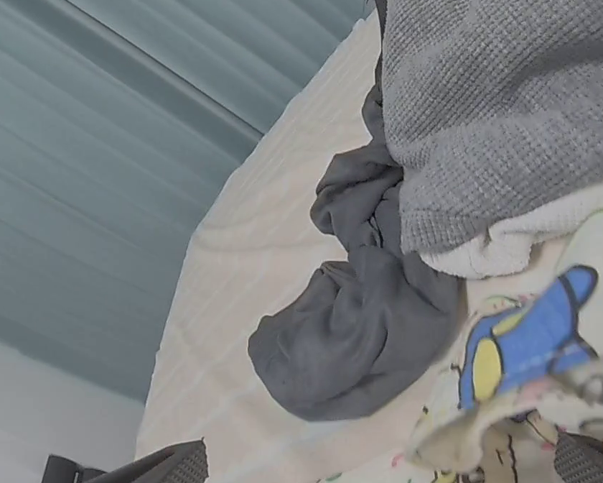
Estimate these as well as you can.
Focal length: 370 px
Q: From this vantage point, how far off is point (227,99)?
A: 119.8cm
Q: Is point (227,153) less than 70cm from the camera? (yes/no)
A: no
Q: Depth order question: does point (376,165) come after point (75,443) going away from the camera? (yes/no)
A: no
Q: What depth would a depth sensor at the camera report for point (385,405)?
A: 17.8cm
